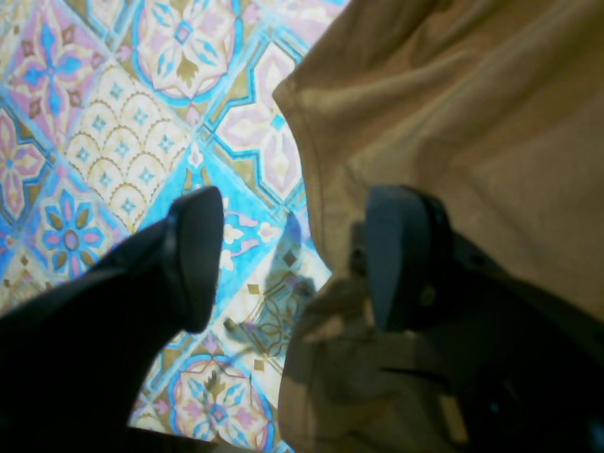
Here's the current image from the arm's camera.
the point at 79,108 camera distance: 10 inches
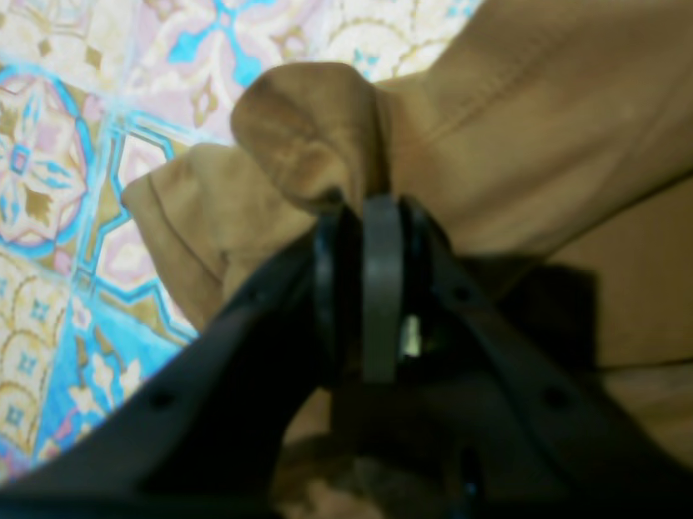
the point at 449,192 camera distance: 5 inches
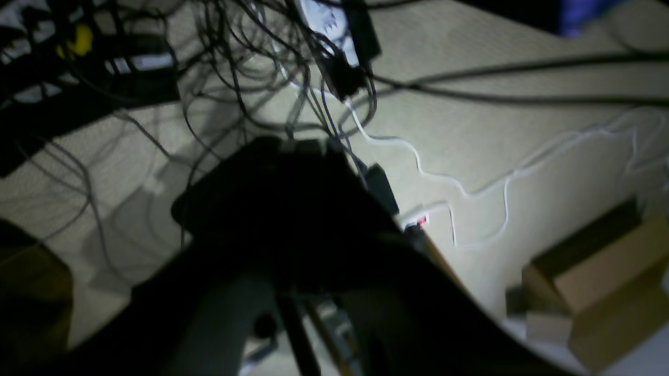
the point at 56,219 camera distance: 10 inches
